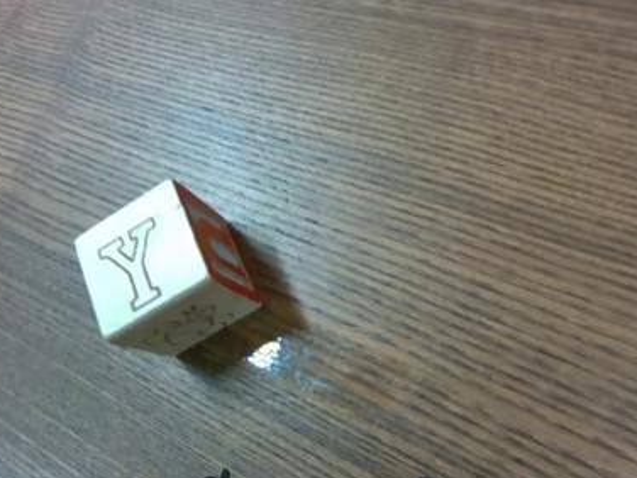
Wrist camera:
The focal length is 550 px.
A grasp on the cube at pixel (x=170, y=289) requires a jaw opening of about 3.9 cm.
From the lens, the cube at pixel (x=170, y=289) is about 12.5 cm away.
